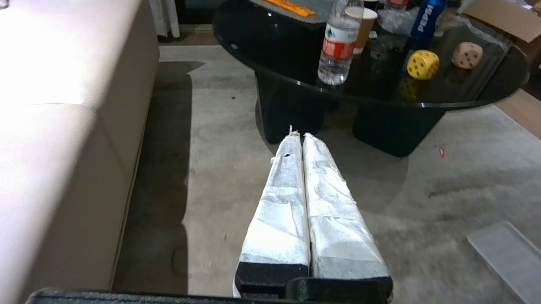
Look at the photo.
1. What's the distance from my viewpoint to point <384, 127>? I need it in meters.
1.049 m, roughly.
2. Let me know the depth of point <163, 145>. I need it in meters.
Maybe 1.066 m.
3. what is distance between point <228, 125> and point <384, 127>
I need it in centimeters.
Roughly 61.3 cm in a straight line.
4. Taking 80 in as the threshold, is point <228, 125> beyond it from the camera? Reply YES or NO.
NO
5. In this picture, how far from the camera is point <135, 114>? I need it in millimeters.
That's 784 mm.
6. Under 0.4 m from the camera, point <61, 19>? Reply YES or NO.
NO
